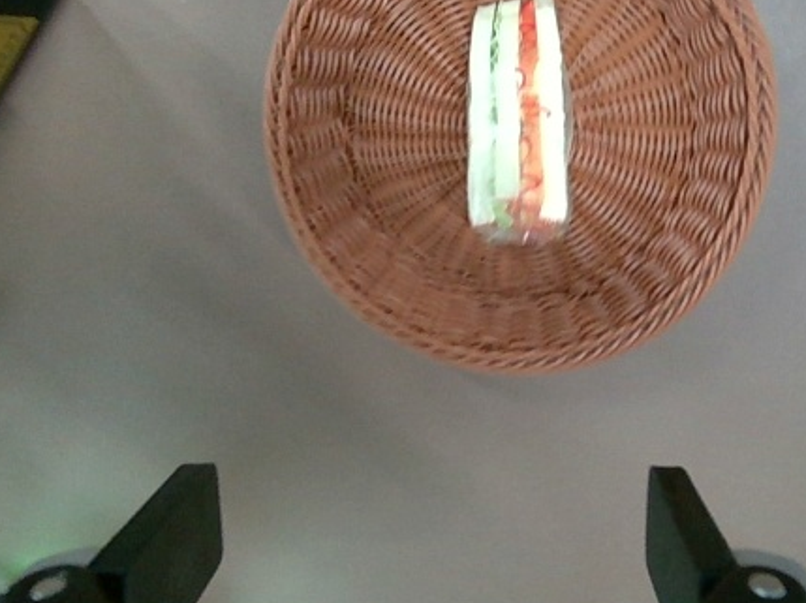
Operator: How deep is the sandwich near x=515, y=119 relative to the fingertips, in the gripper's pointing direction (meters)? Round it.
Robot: 0.23 m.
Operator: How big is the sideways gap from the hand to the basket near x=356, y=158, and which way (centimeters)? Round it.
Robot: Left by 8 cm.
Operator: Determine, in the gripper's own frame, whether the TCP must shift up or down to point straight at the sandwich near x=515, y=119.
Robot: Up.
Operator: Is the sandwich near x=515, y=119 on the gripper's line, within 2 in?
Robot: No.
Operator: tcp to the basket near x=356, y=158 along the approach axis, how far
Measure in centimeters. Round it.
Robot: 32 cm.
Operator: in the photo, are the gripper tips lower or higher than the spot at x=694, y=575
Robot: Higher.
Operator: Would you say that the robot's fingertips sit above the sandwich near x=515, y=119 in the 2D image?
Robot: No.
